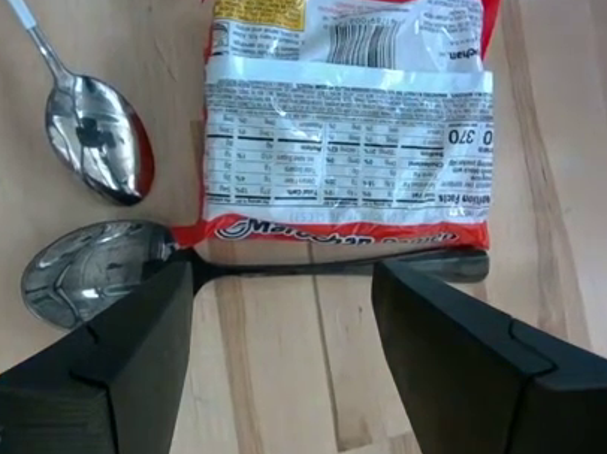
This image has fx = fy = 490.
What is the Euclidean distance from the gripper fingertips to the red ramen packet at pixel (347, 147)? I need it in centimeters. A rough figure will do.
approximately 9 cm
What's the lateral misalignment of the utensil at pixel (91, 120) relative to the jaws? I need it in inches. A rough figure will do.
3 in to the left
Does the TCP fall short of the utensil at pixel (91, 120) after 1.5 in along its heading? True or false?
true
